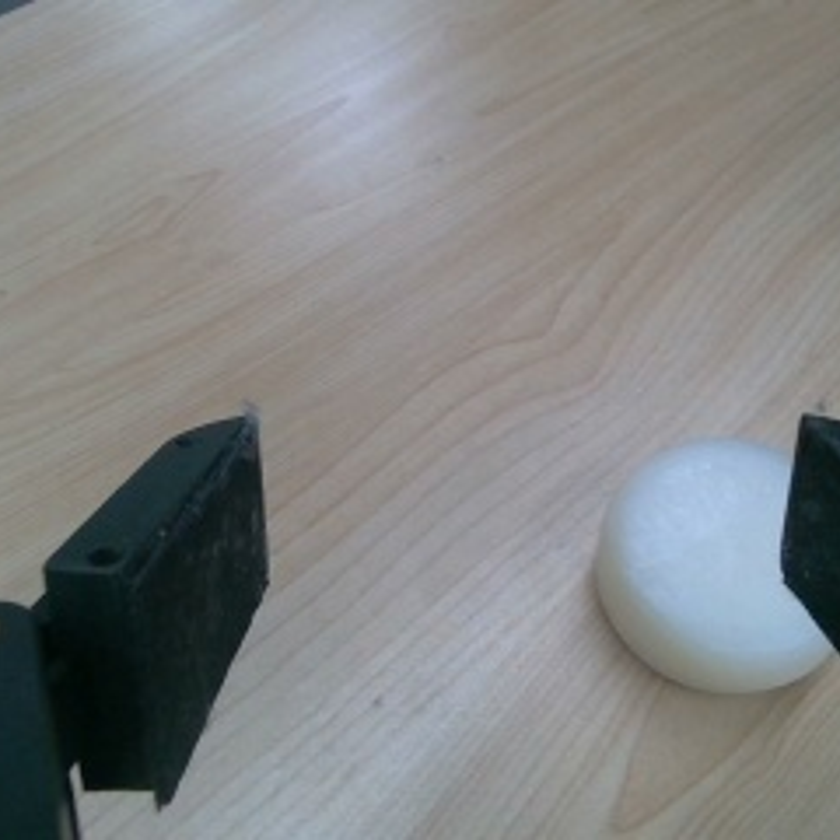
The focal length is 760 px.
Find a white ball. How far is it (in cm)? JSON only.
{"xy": [708, 621], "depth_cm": 18.3}
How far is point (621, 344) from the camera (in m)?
0.270
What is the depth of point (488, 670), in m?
0.212
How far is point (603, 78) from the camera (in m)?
0.350
